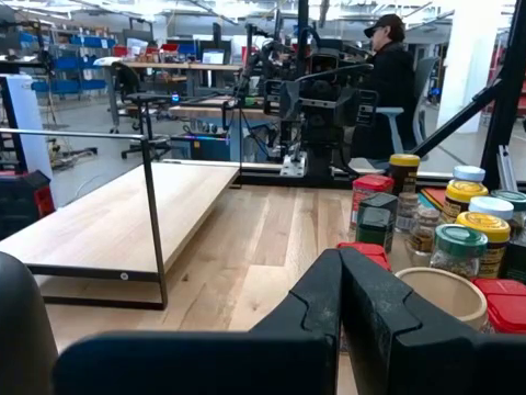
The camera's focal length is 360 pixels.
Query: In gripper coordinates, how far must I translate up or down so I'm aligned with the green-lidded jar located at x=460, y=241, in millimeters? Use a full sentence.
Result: For the arm to point straight at the green-lidded jar located at x=460, y=241, its up/down shift in the gripper's own frame is 90 mm down.
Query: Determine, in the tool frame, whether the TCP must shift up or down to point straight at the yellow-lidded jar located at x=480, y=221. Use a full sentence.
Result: To aim directly at the yellow-lidded jar located at x=480, y=221, the end effector must shift, in its own frame, down.
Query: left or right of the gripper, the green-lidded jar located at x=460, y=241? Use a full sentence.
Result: To bring the tool in line with the green-lidded jar located at x=460, y=241, nudge it right.
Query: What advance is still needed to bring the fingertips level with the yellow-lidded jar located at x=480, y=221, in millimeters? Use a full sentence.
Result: The fingertips would draw even with the yellow-lidded jar located at x=480, y=221 after a forward move of 240 mm.
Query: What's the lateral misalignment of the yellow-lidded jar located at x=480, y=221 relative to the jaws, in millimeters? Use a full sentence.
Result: The side offset from the fingertips to the yellow-lidded jar located at x=480, y=221 works out to 169 mm to the right.
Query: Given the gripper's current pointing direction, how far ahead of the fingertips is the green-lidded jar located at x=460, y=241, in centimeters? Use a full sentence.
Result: Counting only the direction the gripper points, the green-lidded jar located at x=460, y=241 is ahead of the jaw tips by 19.4 cm.
